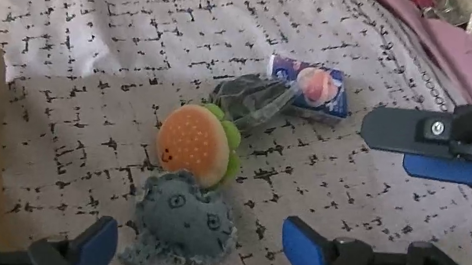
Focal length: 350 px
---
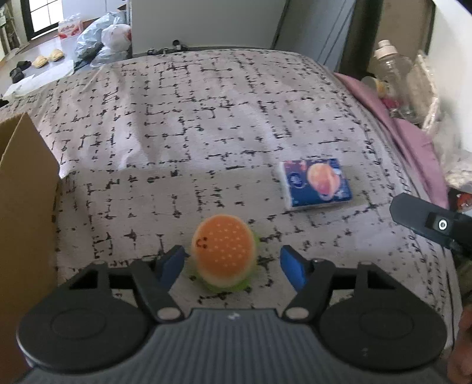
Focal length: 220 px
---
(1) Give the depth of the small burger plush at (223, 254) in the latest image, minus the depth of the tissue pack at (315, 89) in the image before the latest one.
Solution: -13.4 centimetres
